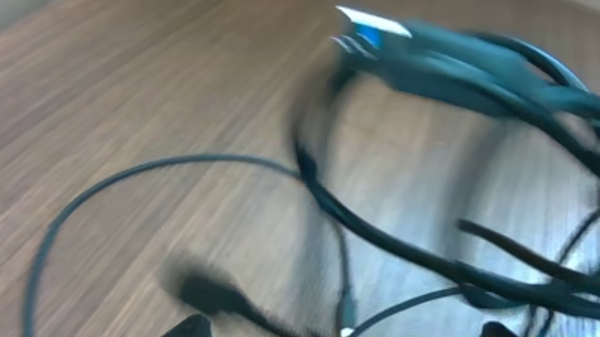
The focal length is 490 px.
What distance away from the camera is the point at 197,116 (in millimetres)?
427

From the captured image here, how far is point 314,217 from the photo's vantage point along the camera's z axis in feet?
1.23

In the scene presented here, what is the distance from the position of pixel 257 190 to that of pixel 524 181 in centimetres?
24.9

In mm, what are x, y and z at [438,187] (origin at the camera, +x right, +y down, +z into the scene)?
(122, 17, 417)

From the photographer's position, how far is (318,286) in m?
0.34

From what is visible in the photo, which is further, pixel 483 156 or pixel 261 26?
pixel 261 26

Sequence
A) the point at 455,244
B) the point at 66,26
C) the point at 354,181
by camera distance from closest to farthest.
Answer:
1. the point at 455,244
2. the point at 354,181
3. the point at 66,26

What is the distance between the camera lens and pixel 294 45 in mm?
519

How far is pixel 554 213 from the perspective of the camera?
41.8cm

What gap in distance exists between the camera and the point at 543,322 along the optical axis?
1.125ft

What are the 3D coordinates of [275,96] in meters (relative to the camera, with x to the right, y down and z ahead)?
(-0.022, -0.067, 0.460)

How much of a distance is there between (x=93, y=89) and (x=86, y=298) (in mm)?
193

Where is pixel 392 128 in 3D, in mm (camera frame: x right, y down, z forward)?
(88, -38, 458)

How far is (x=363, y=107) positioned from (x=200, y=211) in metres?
0.20

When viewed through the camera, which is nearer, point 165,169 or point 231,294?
point 231,294

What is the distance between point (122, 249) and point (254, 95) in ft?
0.61

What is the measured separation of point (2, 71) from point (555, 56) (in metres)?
0.61

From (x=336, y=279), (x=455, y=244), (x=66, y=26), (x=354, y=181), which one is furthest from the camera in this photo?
(x=66, y=26)

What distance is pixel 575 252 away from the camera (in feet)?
1.28

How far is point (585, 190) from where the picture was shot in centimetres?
44.4

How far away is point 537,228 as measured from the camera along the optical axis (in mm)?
403

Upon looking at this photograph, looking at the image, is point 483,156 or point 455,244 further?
point 483,156

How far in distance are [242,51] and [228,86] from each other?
56mm
